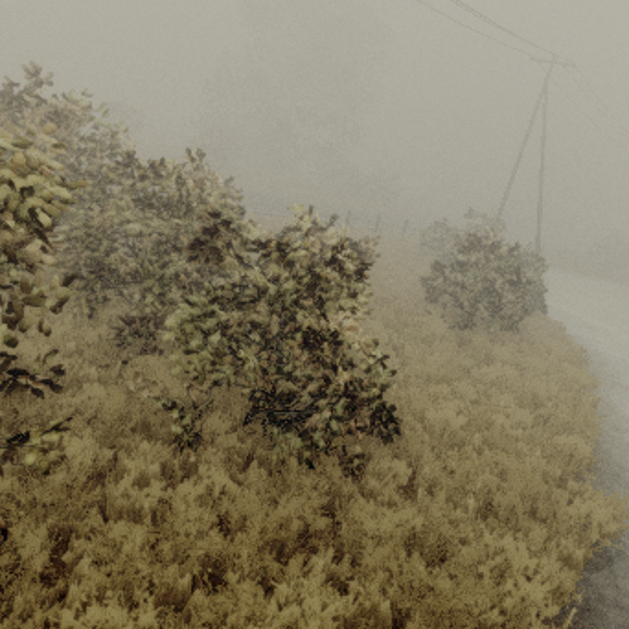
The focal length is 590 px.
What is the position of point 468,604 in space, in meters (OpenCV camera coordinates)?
(1.37, 2.49, 5.26)

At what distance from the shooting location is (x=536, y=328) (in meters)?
17.5

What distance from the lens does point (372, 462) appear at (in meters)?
7.76

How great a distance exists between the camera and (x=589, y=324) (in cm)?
2353

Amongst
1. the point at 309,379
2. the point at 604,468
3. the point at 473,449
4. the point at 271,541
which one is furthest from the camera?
the point at 604,468

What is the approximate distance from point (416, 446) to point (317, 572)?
3167 millimetres

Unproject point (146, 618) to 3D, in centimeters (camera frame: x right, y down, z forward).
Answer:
(-110, 208, 466)

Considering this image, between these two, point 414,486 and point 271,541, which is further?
point 414,486

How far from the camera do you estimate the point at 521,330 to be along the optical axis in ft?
53.6

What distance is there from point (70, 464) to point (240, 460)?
185 centimetres

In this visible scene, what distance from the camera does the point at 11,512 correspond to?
574 cm

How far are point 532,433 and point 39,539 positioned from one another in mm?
7343

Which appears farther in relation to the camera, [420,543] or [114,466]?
[114,466]

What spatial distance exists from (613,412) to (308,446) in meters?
8.85

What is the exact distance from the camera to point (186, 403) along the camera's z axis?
27.6 feet

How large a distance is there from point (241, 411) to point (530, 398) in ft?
20.2

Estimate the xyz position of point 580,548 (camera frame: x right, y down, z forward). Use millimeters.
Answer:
(3337, 2909, 7214)

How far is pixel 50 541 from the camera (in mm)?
5902

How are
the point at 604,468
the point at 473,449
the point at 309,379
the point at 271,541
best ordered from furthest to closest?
the point at 604,468, the point at 473,449, the point at 309,379, the point at 271,541

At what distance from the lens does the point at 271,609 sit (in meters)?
4.82

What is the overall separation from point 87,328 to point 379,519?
6023 millimetres

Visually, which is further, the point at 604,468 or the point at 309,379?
the point at 604,468
